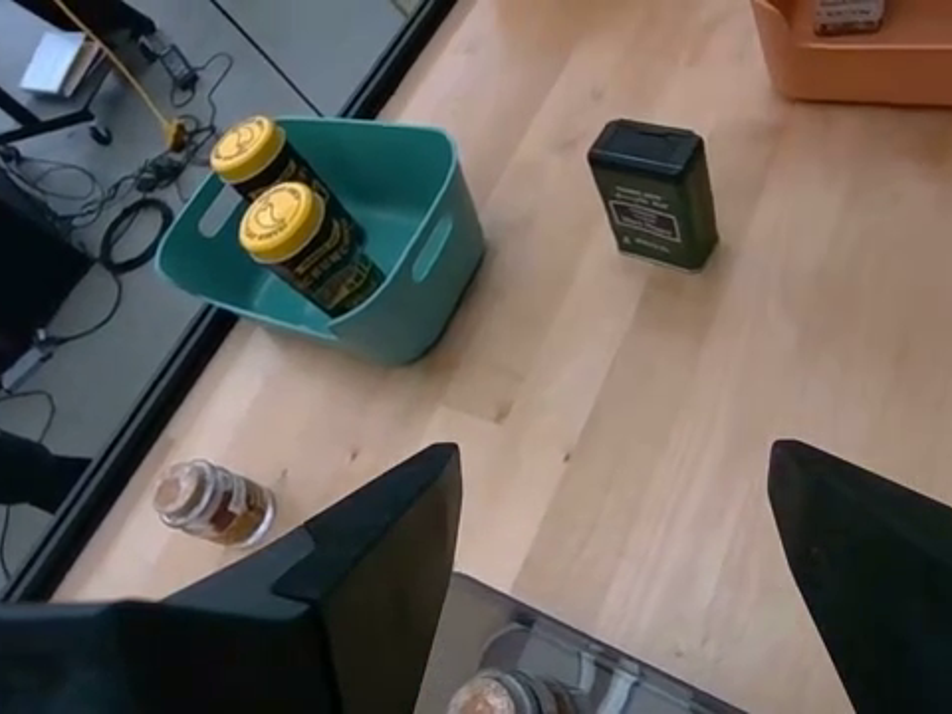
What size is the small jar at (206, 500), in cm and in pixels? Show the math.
True size ≈ 6.6 cm
Endpoints: (160, 482), (269, 525)
Size in the image = √((269 − 160)² + (525 − 482)²) = 117 px
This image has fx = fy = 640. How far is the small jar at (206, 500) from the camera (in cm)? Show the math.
Distance = focal length × true size / size in the image = 640 × 6.6 / 117 = 36.1 cm
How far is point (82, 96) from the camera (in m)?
2.661
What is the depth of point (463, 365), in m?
0.405
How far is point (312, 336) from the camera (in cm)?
39.6
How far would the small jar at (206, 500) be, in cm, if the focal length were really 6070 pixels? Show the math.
Distance = focal length × true size / size in the image = 6070 × 6.6 / 117 = 342.4 cm
